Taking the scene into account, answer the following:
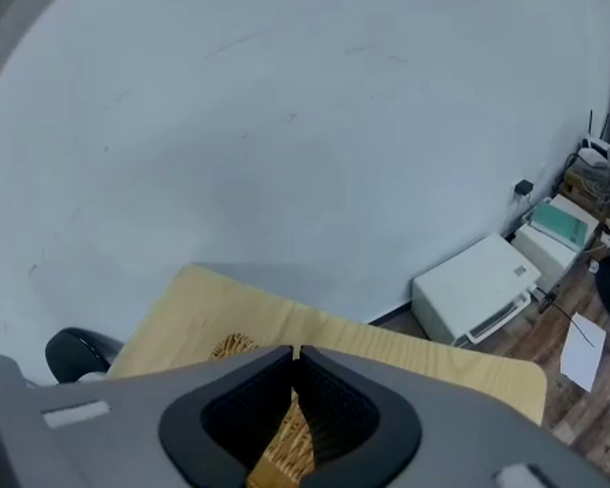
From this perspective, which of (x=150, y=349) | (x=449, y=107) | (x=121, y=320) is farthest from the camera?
(x=121, y=320)

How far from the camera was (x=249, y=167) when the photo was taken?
35.5 cm

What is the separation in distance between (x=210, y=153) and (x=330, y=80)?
0.240m

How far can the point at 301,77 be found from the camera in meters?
0.290

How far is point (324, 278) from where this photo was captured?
57.7 cm

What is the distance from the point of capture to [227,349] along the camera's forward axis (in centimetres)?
25.3

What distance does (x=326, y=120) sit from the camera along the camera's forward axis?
0.341 meters

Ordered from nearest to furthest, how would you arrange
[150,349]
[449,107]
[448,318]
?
[150,349] < [449,107] < [448,318]

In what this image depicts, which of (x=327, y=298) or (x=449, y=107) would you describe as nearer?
(x=449, y=107)

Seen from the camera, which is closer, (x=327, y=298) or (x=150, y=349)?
(x=150, y=349)

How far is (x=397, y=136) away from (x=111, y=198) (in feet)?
1.918

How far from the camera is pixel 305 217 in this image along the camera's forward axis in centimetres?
44.8

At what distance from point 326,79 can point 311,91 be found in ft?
0.113

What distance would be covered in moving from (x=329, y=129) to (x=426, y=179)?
29.2 centimetres

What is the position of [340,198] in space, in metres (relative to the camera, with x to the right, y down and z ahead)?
(0.076, -0.099, 0.442)

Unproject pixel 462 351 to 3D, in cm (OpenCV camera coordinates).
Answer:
(15.1, 10.2, 15.8)

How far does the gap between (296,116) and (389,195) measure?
28.2 cm

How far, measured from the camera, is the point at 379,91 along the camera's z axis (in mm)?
329

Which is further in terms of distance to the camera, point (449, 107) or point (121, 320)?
point (121, 320)

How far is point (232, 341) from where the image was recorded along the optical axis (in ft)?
0.849

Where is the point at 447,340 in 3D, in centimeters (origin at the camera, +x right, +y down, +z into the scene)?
(47.7, 31.8, 57.8)

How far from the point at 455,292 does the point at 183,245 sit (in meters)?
0.817

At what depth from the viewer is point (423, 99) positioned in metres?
0.352
